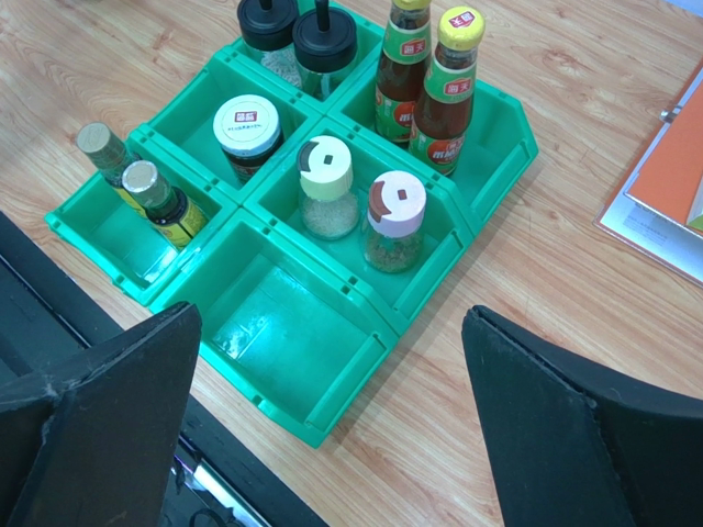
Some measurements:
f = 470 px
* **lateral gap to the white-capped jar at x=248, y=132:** 3.0 inches left
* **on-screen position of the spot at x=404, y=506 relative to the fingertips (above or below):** below
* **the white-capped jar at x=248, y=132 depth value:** 16.9 inches
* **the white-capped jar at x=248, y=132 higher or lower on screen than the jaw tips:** higher
